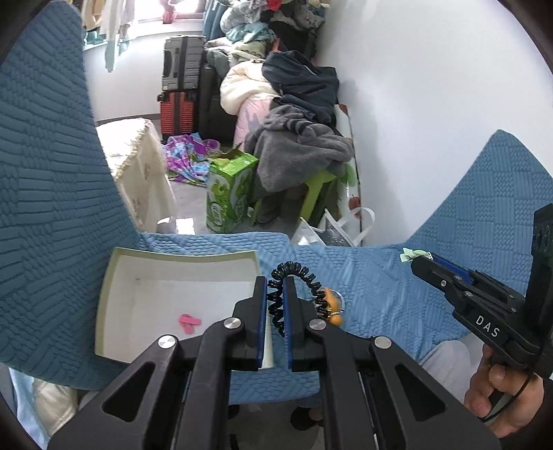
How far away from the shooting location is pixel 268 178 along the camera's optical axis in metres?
0.747

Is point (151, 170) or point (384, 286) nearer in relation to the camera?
point (384, 286)

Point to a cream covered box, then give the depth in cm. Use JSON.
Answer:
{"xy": [141, 173], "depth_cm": 50.7}

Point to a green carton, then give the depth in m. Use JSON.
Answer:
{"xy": [230, 194], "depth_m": 0.774}

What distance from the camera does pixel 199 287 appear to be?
0.368 metres

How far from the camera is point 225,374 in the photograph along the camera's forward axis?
5.5 cm

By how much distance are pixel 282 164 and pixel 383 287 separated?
1.617ft

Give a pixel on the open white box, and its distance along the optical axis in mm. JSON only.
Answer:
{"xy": [117, 277], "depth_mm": 266}

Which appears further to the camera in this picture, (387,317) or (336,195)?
(336,195)

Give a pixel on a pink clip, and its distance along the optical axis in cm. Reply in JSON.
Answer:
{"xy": [189, 322], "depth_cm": 31.5}

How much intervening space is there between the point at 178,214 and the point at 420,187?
1.056 metres

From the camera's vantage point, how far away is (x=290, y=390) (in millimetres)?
276

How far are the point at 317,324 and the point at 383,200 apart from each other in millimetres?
790

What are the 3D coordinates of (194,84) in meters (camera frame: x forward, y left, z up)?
(1.073, 0.513, 0.924)

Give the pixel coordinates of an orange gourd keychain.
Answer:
[333,306]

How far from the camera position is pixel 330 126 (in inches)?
29.46

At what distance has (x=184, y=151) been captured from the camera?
1.173m

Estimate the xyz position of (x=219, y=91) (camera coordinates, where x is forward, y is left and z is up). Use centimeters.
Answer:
(109.4, 33.5, 84.6)

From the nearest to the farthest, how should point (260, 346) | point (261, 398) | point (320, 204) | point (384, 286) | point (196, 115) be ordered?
point (260, 346)
point (261, 398)
point (384, 286)
point (320, 204)
point (196, 115)

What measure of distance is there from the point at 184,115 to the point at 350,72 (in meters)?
1.080

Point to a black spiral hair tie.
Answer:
(298, 273)

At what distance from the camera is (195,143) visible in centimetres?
124.3

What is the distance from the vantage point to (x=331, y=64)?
93.6cm
